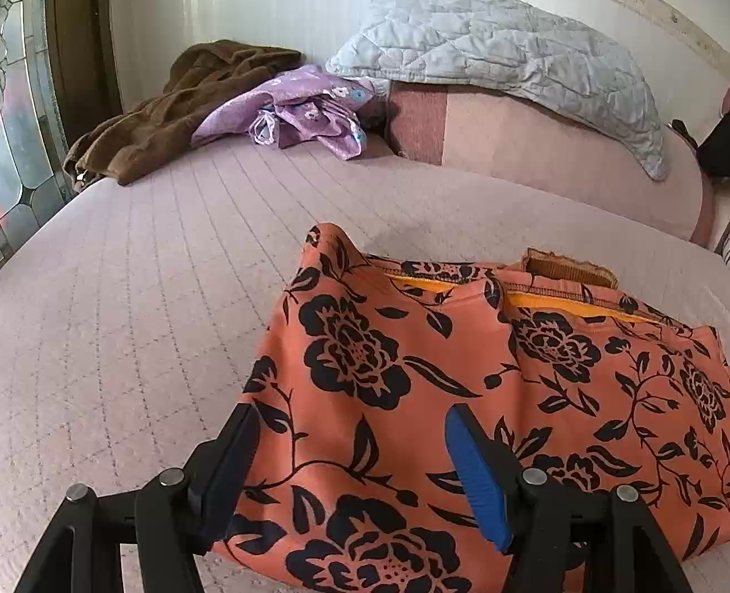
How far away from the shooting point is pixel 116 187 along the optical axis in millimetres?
437

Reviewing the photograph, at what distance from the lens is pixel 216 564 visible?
12.0 cm

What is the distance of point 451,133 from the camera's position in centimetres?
53.4

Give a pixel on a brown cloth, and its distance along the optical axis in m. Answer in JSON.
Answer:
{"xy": [183, 99], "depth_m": 0.495}

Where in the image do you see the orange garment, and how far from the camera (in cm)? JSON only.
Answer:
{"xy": [491, 383], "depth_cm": 19.1}

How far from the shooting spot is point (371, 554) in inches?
4.30

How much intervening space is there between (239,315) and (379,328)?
0.360ft

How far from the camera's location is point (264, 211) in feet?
1.22

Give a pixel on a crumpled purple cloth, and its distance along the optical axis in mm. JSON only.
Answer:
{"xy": [295, 109], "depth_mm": 464}

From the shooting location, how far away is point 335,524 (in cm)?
11.8

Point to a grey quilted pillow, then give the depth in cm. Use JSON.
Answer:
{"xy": [508, 48], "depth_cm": 39.6}

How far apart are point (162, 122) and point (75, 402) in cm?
50.6

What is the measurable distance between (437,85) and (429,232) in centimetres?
32.8

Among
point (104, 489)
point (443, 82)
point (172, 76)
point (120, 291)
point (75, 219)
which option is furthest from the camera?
point (172, 76)

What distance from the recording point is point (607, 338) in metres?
0.23

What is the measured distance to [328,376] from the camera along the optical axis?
176 millimetres

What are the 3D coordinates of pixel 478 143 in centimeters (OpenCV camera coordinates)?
(19.8, -26.9, 53.2)

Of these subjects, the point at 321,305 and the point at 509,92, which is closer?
the point at 321,305

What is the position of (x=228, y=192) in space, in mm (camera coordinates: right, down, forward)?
(-175, -136, 404)

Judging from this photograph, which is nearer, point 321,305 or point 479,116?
point 321,305

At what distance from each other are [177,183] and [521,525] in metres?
0.53

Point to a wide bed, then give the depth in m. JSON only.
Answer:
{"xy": [127, 327], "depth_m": 0.232}
